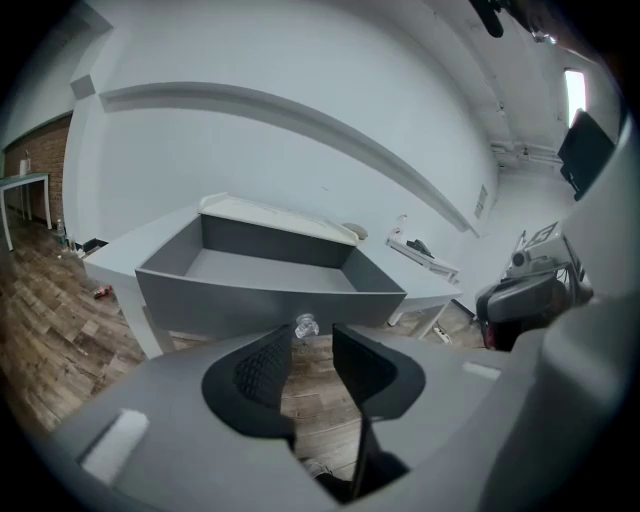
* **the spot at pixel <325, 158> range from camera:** 106.7 cm
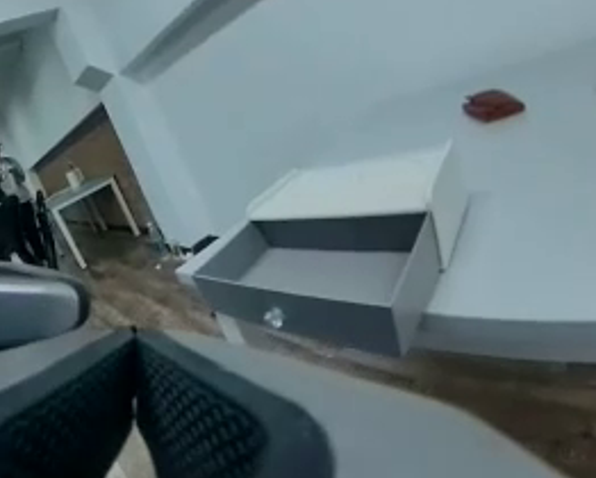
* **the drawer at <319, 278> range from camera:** 42.0 cm
